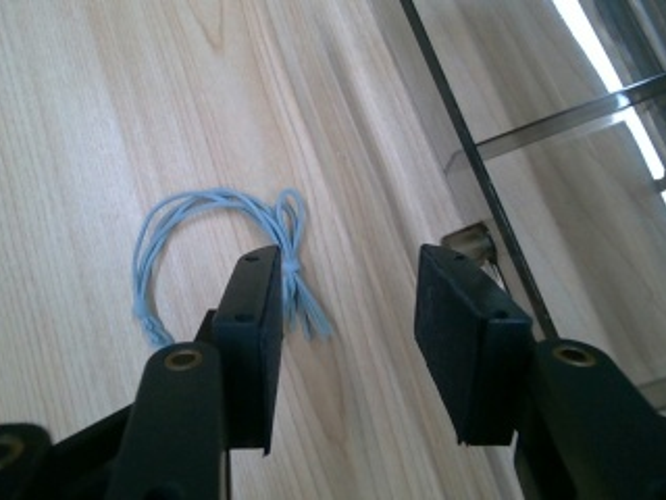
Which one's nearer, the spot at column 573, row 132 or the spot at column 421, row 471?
The spot at column 421, row 471.
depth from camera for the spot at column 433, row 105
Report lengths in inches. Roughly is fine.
6 inches.
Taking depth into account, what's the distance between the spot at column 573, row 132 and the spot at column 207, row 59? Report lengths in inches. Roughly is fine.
5 inches.
